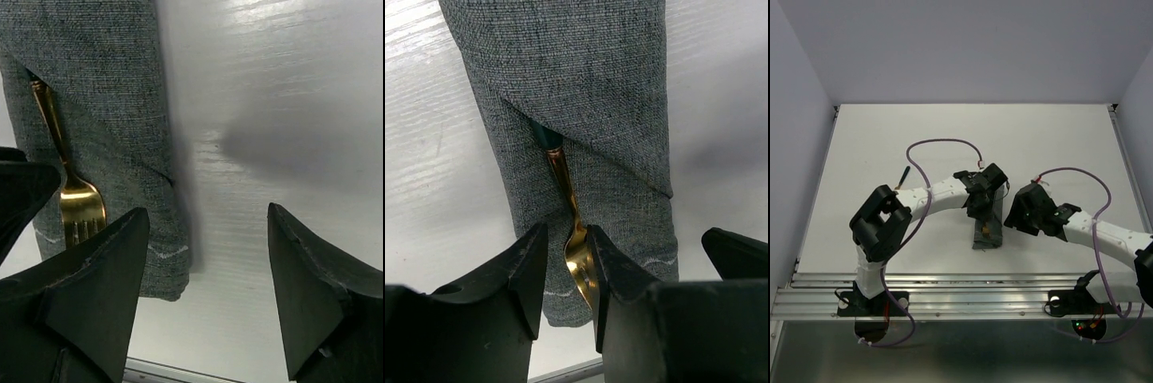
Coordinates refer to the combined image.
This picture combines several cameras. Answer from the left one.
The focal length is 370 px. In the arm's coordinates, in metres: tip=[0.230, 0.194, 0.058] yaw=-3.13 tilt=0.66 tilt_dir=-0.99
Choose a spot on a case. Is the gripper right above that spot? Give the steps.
Case: pixel (96, 53)
Spot straight below the gripper: (238, 183)
Offset right in the picture ≈ -0.056 m
Offset up in the picture ≈ 0.063 m
Picture right, in the arm's axes = (cos(yaw), sin(yaw)) = (cos(-3.13), sin(-3.13)) = (-1.000, -0.012)
Picture up, in the arm's axes = (-sin(yaw), cos(yaw)) = (0.012, -1.000)
Move = offset right × picture right + offset up × picture up = -0.056 × (-1.000, -0.012) + 0.063 × (0.012, -1.000) = (0.057, -0.062) m
Goal = tip + move = (0.230, 0.194) + (0.057, -0.062) = (0.287, 0.132) m
Distance to move = √(0.057² + (-0.062)²) = 0.084 m
Lined up (within 0.02 m)? 0.084 ≥ 0.02, so no
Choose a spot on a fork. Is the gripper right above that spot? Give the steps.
Fork: pixel (80, 207)
Spot straight below the gripper: (238, 183)
Offset right in the picture ≈ -0.083 m
Offset up in the picture ≈ -0.017 m
Picture right, in the arm's axes = (cos(yaw), sin(yaw)) = (cos(-3.13), sin(-3.13)) = (-1.000, -0.012)
Picture up, in the arm's axes = (-sin(yaw), cos(yaw)) = (0.012, -1.000)
Move = offset right × picture right + offset up × picture up = -0.083 × (-1.000, -0.012) + (-0.017) × (0.012, -1.000) = (0.083, 0.018) m
Goal = tip + move = (0.230, 0.194) + (0.083, 0.018) = (0.313, 0.212) m
Distance to move = √(0.083² + 0.018²) = 0.085 m
Lined up (within 0.02 m)? 0.085 ≥ 0.02, so no
